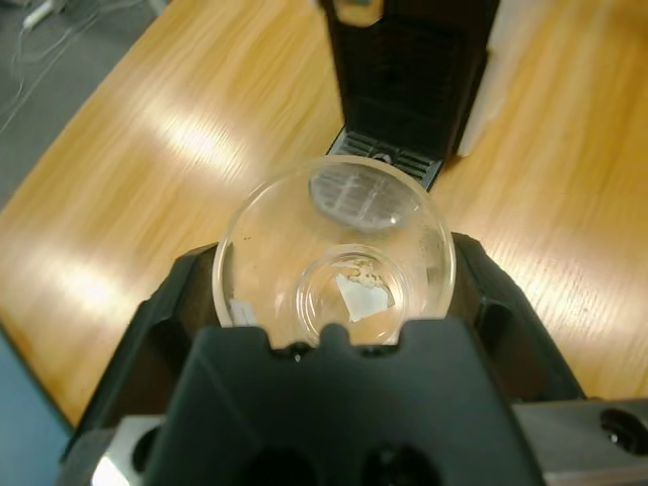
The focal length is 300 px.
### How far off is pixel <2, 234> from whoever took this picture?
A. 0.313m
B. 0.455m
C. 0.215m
A. 0.313m

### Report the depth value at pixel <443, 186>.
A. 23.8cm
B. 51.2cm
A. 23.8cm

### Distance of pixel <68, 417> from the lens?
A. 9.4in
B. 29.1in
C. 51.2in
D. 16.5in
A. 9.4in

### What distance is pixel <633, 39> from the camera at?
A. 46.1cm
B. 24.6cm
B. 24.6cm

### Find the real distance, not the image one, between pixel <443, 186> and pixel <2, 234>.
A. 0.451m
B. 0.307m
A. 0.451m

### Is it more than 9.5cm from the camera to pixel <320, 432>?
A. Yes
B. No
B. No

